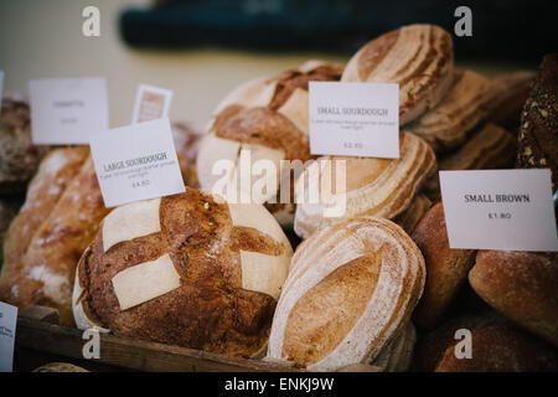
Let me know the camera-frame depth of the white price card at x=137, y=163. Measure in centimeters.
Roughly 68.5 cm.

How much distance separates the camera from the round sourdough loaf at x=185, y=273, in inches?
Roughly 25.3 in.

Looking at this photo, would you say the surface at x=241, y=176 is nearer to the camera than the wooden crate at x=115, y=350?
No.

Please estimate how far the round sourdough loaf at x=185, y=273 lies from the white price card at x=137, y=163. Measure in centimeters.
Roughly 14.6 cm.

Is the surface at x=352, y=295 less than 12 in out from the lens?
No.

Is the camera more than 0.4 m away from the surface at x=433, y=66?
Yes.

